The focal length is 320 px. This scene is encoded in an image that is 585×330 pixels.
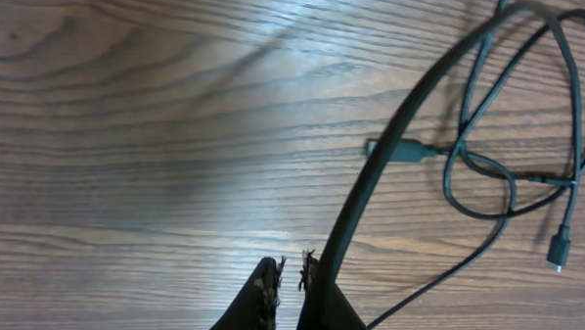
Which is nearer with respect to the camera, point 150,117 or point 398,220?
point 150,117

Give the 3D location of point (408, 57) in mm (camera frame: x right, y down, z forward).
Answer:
(69, -64, 188)

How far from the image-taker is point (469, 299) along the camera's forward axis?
28.6 centimetres

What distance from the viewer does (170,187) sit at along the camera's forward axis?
19.6cm

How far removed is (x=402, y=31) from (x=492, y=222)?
0.173 metres

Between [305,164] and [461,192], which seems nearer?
[305,164]

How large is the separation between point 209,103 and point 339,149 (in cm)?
8.5

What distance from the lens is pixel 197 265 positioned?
0.729ft

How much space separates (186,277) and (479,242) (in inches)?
9.17

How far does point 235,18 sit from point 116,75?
6.9 cm

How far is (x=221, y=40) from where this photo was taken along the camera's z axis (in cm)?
16.8

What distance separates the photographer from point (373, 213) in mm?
229

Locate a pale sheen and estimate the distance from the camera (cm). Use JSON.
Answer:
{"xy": [218, 182], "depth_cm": 20.0}

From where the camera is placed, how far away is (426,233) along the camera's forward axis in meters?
0.246

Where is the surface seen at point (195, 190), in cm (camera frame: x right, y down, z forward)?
(-6.1, 1.6, 20.0)

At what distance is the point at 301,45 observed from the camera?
0.176 meters

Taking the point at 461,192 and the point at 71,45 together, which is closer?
the point at 71,45

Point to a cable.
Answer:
(409, 151)

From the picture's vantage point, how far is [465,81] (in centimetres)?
20.0
